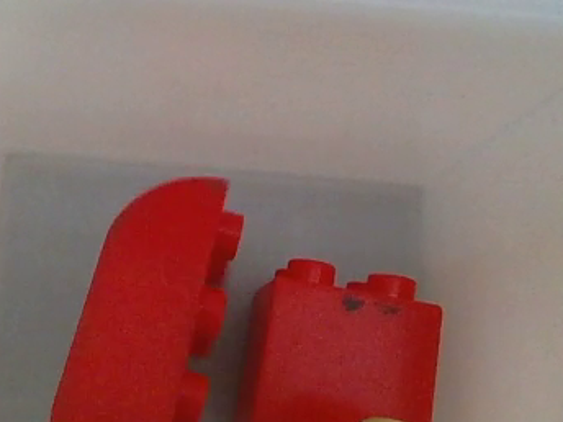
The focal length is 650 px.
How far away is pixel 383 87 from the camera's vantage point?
0.337 feet

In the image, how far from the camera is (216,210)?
10.7 centimetres

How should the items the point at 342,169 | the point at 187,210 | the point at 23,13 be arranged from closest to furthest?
the point at 23,13 → the point at 187,210 → the point at 342,169

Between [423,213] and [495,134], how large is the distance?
4.0 cm

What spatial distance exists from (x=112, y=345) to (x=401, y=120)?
0.062 meters

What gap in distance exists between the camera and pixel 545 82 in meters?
0.099

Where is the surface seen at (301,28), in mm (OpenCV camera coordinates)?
(3, -25, 89)

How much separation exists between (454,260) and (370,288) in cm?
2.2

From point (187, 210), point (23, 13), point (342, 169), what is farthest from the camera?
point (342, 169)

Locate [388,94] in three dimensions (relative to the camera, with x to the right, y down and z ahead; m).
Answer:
(0.017, -0.019, 0.105)

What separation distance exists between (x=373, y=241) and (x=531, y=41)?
0.069m

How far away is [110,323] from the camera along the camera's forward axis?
0.100m

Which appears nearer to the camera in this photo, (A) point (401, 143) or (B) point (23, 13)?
(B) point (23, 13)

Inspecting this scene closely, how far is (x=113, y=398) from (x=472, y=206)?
0.246 ft

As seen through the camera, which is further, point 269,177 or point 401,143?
point 269,177

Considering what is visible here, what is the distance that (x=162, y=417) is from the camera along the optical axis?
9.8 cm

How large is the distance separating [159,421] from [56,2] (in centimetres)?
6.3

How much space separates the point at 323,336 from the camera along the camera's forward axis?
11.5 cm

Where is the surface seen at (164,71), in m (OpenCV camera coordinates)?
(-0.018, -0.022, 0.099)

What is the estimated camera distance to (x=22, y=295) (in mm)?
140

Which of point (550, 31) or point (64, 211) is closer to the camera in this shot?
point (550, 31)

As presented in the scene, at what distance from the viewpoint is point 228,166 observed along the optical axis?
14.2 cm

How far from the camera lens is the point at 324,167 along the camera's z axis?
5.49 inches
